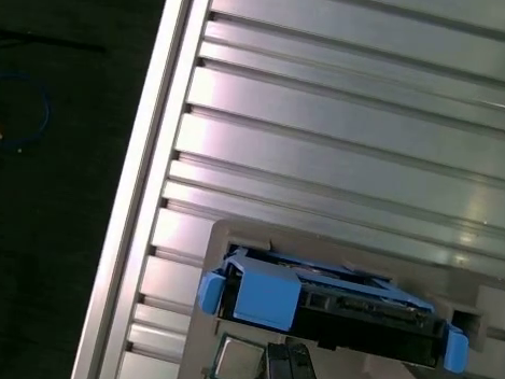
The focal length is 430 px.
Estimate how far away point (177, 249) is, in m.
0.343
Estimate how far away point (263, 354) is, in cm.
31.8
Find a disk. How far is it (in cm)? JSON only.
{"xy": [349, 310], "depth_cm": 18.8}
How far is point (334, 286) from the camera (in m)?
0.212
